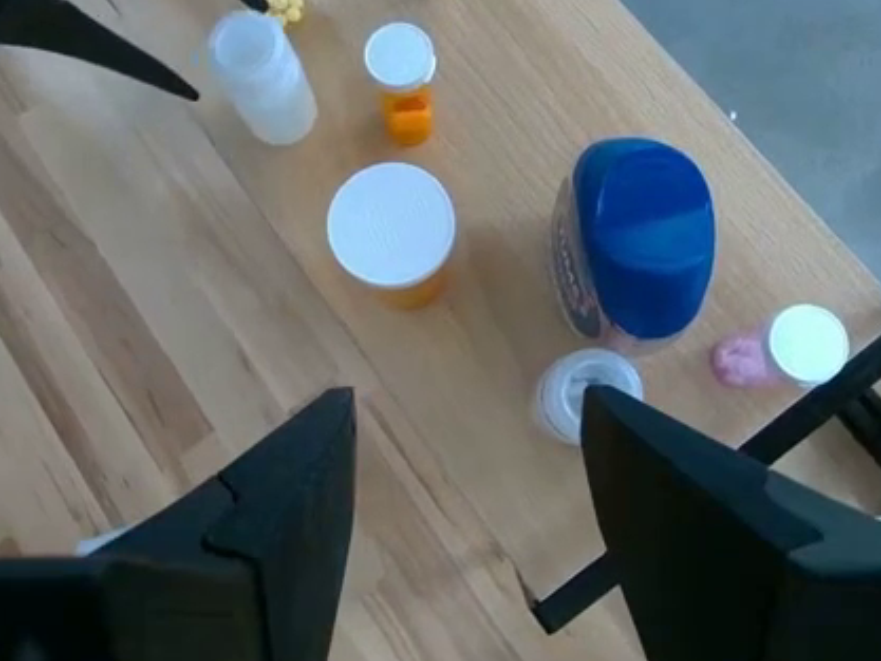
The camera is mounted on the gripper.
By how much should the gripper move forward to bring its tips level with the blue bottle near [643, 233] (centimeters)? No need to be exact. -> 11
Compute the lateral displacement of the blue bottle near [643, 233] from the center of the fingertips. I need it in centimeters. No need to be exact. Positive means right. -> +6
